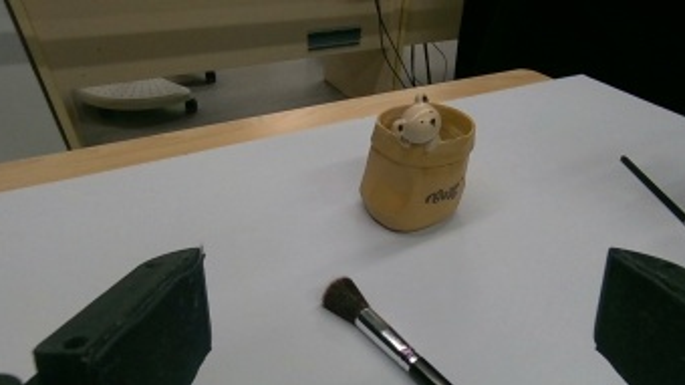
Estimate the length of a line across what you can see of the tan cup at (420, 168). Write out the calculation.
Physical span ≈ 7.4 cm
Edge pixels: (369, 156), (463, 178)
Span in pixels = √((463 - 369)² + (178 - 156)²) = 97 px
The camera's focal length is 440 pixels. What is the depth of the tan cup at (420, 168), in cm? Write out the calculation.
Depth = focal length · physical span / span in pixels = 440 · 7.4 / 97 = 33.6 cm
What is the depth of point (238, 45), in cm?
141.8
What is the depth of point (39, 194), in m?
0.363
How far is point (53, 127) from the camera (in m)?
1.241
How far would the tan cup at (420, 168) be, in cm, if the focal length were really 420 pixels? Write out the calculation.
Depth = focal length · physical span / span in pixels = 420 · 7.4 / 97 = 32.0 cm
